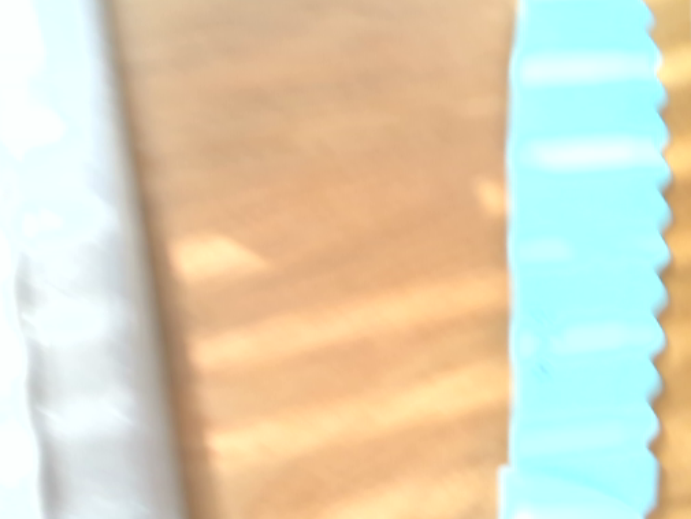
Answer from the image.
**Please tell me the depth of the spot at pixel 653,58 as seen from the camera.
[1] 11.4cm
[2] 35.5cm
[3] 20.1cm
[4] 6.4cm**
3

**From the spot at pixel 517,392, how far is the spot at pixel 653,58?
[1] 18.2cm
[2] 8.7cm**
2

**I need to know if the spot at pixel 108,326 is closer than 8cm to the camera.
[1] Yes
[2] No**
2

**Check: the spot at pixel 252,411 nearer than 13cm to camera?
[1] Yes
[2] No**
2

